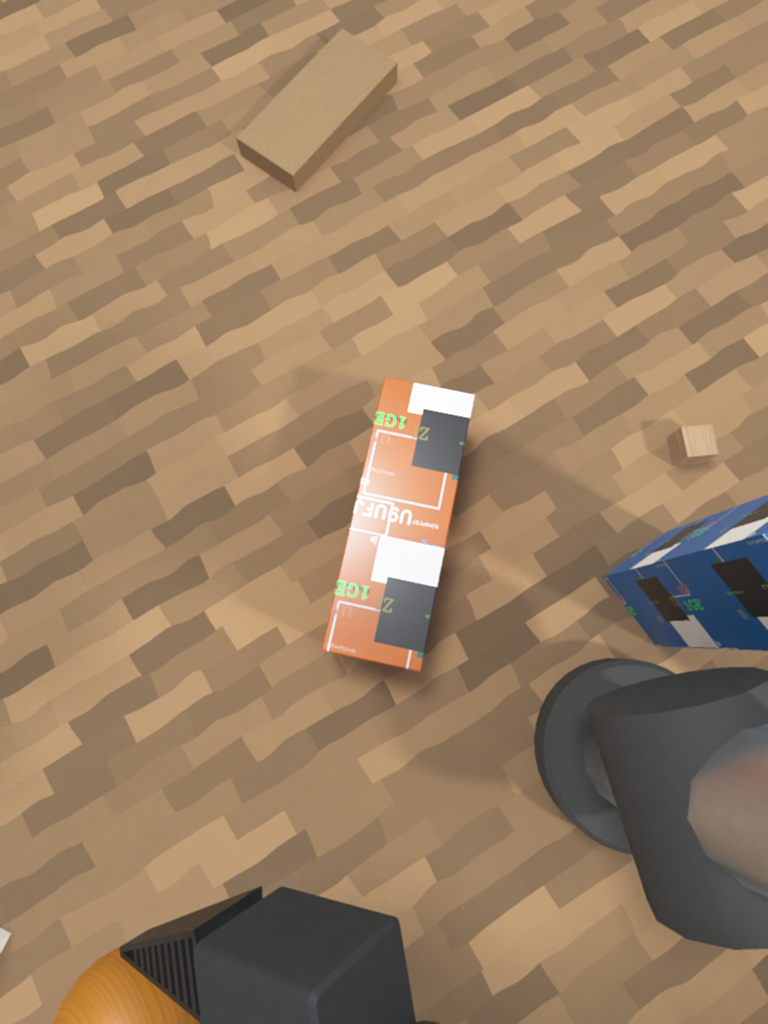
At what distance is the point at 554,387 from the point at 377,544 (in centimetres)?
23.6

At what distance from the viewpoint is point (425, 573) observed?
406 millimetres

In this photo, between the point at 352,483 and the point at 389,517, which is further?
the point at 352,483

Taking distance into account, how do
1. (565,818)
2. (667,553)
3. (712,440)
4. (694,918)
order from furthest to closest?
1. (712,440)
2. (565,818)
3. (667,553)
4. (694,918)

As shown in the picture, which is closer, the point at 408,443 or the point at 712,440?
the point at 408,443

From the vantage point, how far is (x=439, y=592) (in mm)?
482

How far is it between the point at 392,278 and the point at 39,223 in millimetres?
346

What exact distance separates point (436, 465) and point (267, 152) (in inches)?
14.28

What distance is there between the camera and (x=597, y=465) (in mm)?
505

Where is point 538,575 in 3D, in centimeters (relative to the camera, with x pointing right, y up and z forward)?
(13.0, -5.3, 48.5)

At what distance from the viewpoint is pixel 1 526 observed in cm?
49.4

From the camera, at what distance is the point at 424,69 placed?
0.594m

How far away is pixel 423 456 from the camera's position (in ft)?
1.392

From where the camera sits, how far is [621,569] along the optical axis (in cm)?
45.6

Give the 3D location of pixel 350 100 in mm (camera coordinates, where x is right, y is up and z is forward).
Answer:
(-32, 399, 558)

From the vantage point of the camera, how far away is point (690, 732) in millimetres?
293

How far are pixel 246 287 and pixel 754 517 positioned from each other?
0.455 meters

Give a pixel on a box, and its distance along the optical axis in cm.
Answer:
(399, 525), 41.3 cm
